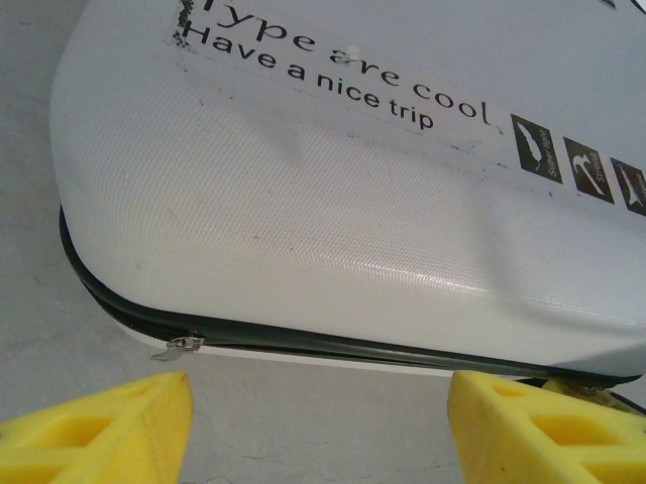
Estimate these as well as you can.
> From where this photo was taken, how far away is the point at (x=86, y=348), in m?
Around 0.251 m.
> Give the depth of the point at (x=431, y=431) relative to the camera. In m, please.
Around 0.317 m.
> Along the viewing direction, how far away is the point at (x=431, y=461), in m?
Around 0.307 m.
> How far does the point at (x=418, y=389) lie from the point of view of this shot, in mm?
Around 327 mm.
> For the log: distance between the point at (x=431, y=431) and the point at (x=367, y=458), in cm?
Around 6.2 cm.
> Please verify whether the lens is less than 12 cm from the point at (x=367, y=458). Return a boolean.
False
